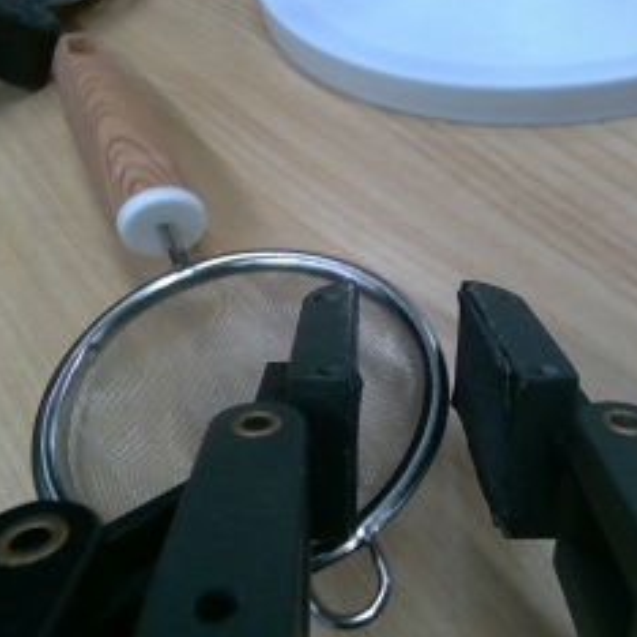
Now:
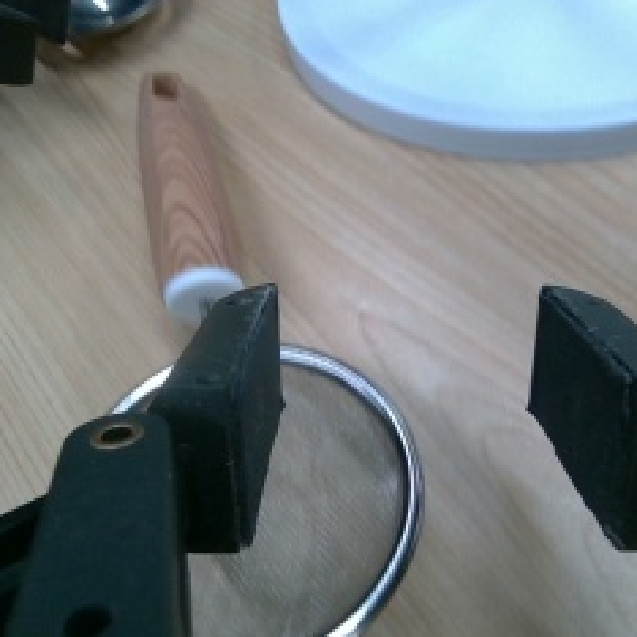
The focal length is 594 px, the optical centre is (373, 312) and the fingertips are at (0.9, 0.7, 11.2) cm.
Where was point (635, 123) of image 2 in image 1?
out of view
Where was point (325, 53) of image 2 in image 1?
[300, 15]
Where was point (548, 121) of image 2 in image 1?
[555, 77]
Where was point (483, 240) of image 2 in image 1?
[482, 215]
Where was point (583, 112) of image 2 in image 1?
[595, 66]
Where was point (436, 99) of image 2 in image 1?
[426, 59]
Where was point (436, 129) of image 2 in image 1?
[425, 91]
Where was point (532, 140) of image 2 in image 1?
[533, 100]
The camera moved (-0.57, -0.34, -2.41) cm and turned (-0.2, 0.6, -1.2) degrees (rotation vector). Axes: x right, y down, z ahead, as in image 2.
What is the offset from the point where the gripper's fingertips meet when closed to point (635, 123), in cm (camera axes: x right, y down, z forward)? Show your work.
Same point in image 1: out of view, so can't triangulate
Depth ~ 17.4 cm
Right of the camera = (x - centre x) * depth / focal length = (635 - 373) * 17.4 / 594 = 7.7 cm
Down from the camera = (y - centre y) * depth / focal length = (123 - 312) * 17.4 / 594 = -5.5 cm
Offset = (right, down, depth) - fingertips = (7.7, -5.5, 17.4) - (0.9, 0.7, 11.2) = (6.8, -6.2, 6.2) cm
Between the fingers? no
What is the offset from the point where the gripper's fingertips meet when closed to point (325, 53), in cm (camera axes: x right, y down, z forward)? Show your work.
Same point in image 1: (300, 15)
Lens distortion: small
Corrected for the turn = (300, 15) rotated by (0.2, -0.6, 1.2) degrees = (300, 10)
Shift in y = 10 - 53 = -43 px
Pixels from centre = 10 - 312 = -302 px
Depth = (focal length * move down - pixels from centre * move ahead) / shift = (594 * (-0.34) - (-302) * (-2.41)) / (-43) = (-201.96 - 727.82) / (-43) = -929.78 / (-43) = 21.6 cm
Right of the camera = (x - centre x) * depth / focal length = (325 - 373) * 21.6 / 594 = -1.7 cm
Down from the camera = (y - centre y) * depth / focal length = (53 - 312) * 21.6 / 594 = -9.4 cm
Offset = (right, down, depth) - fingertips = (-1.7, -9.4, 21.6) - (0.9, 0.7, 11.2) = (-2.6, -10.1, 10.4) cm
Between the fingers? no
